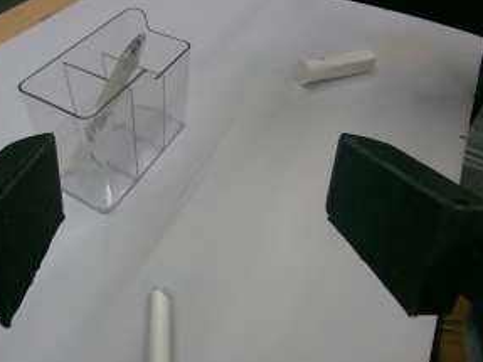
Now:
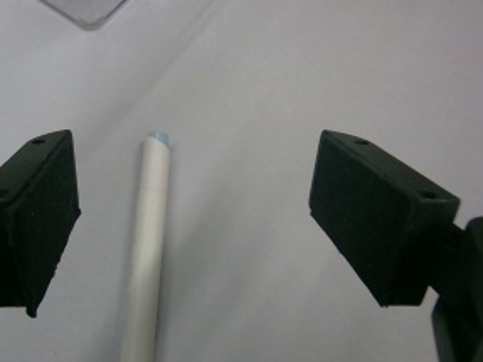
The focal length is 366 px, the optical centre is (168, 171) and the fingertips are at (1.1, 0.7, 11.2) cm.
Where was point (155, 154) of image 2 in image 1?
[159, 302]
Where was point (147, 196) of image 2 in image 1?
[155, 336]
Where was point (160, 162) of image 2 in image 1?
[163, 308]
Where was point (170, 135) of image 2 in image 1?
[170, 287]
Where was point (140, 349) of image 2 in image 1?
out of view
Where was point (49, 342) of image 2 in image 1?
out of view
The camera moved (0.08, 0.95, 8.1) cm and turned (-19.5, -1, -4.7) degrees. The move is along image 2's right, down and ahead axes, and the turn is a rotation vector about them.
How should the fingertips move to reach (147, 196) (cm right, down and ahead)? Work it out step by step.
Match in image 1: (155, 336)
Lens distortion: small
With the camera's turn undone = (155, 336) rotated by (19.5, 1, 4.7) degrees = (155, 200)
Parallax in x = 155 - 147 = 8 px, too small to triangulate
Estimated depth ~ 15.6 cm
Right of the camera = (x - centre x) * depth / focal length = (147 - 168) * 15.6 / 366 = -0.9 cm
Down from the camera = (y - centre y) * depth / focal length = (196 - 171) * 15.6 / 366 = 1.1 cm
From the fingertips = (right, down, depth) - fingertips = (-0.9, 1.1, 15.6) - (1.1, 0.7, 11.2) = (-2.0, 0.4, 4.4) cm
If I closed now, would that point be between the fingertips? no
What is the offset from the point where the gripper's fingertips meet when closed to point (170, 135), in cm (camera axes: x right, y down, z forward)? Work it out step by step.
Match in image 1: (170, 287)
Lens distortion: small
With the camera's turn undone = (170, 287) rotated by (19.5, 1, 4.7) degrees = (172, 159)
Parallax in y = 159 - 135 = 24 px
Pixels from centre = 159 - 171 = -12 px
Depth = (focal length * move down - pixels from centre * move ahead) / parallax = (366 * 0.95 - (-12) * 8.1) / 24 = (347.7 - (-97.2)) / 24 = 444.9 / 24 = 18.5 cm
Right of the camera = (x - centre x) * depth / focal length = (170 - 168) * 18.5 / 366 = 0.1 cm
Down from the camera = (y - centre y) * depth / focal length = (135 - 171) * 18.5 / 366 = -1.8 cm
From the fingertips = (right, down, depth) - fingertips = (0.1, -1.8, 18.5) - (1.1, 0.7, 11.2) = (-1.0, -2.5, 7.3) cm
If I closed now, would that point be between the fingertips? no
